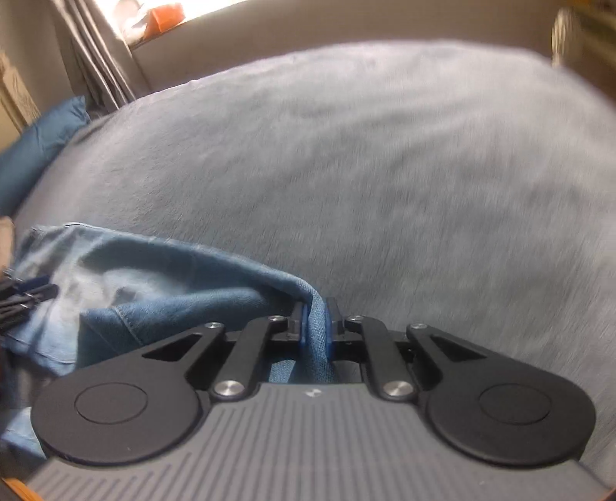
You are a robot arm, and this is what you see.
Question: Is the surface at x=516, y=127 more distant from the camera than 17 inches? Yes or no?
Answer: No

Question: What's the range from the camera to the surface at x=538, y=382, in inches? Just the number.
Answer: 1.8

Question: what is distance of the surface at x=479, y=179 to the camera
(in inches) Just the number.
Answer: 8.1

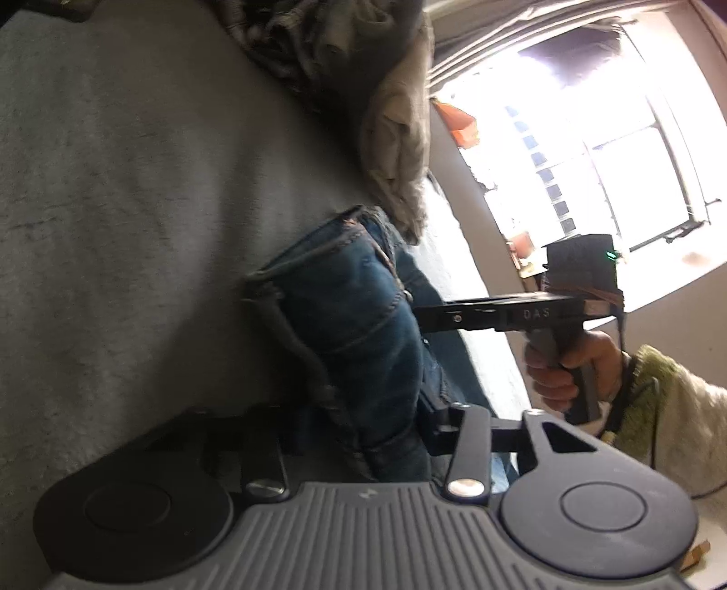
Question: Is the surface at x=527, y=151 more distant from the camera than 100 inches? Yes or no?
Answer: No

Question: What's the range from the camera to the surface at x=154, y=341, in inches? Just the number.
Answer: 3.5

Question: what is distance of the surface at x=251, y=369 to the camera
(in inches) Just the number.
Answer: 4.9

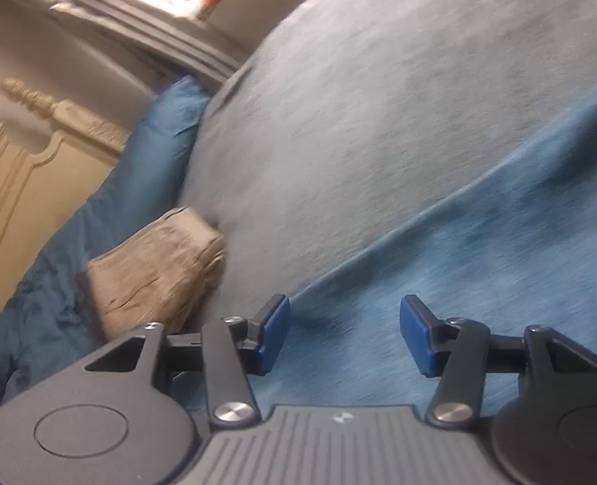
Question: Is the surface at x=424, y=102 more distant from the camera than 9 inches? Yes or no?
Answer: Yes

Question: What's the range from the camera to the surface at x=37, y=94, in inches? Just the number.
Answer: 49.6

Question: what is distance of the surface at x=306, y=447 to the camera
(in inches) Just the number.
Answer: 2.0

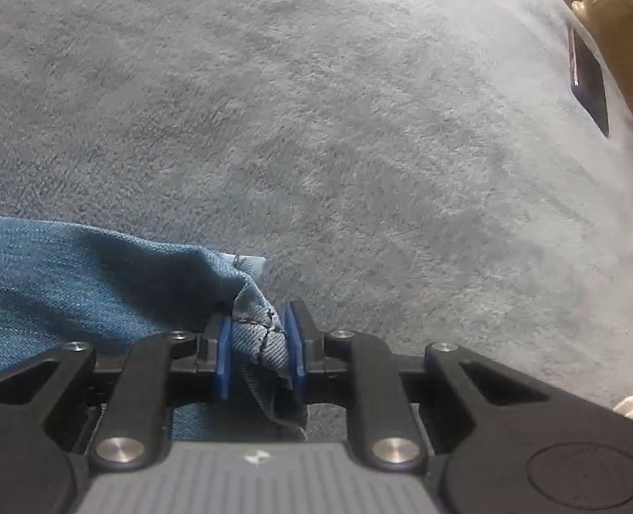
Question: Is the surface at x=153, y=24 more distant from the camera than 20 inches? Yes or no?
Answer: No

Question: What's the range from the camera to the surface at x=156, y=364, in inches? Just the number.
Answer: 3.3

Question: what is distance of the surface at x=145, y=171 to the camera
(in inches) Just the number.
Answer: 8.1

